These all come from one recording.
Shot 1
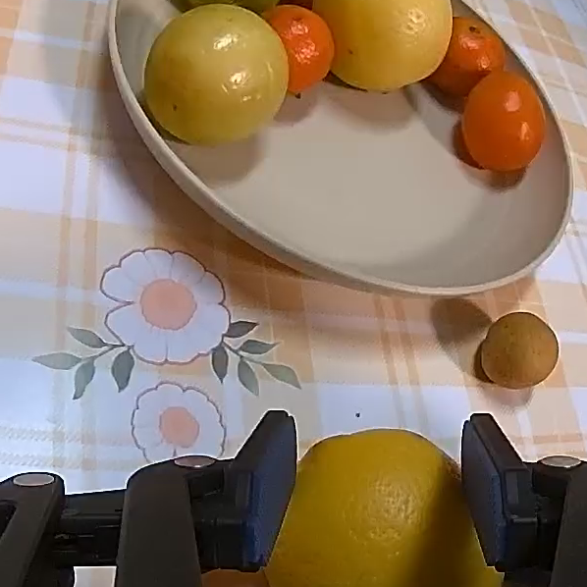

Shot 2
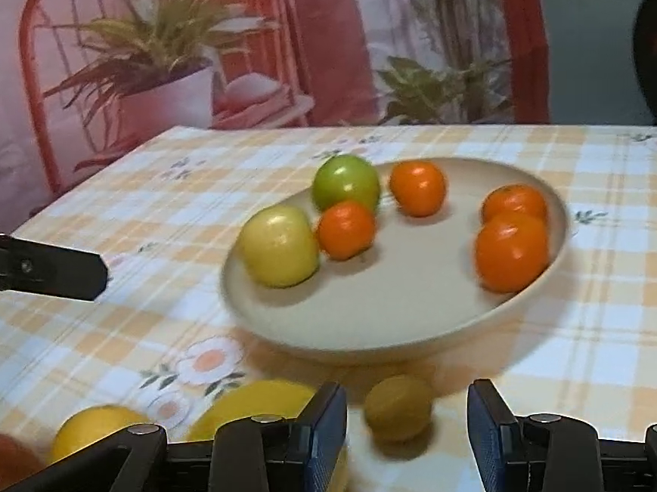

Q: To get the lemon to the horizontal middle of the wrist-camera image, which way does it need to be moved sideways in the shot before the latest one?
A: Left
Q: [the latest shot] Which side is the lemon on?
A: Left
